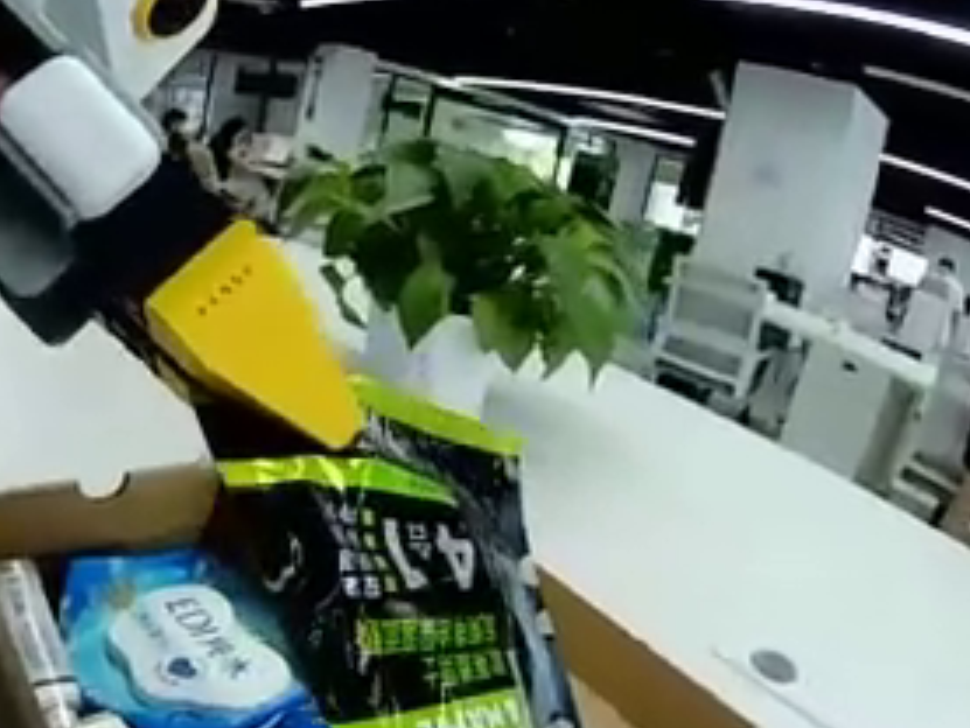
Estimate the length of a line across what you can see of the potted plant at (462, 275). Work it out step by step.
Physical size ≈ 36.1 cm
Endpoints: (289, 189), (612, 350)
Size in the image = sqrt((612 - 289)^2 + (350 - 189)^2) = 361 px
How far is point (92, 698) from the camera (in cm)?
30.6
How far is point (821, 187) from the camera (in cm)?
443.9
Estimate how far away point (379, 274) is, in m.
0.684
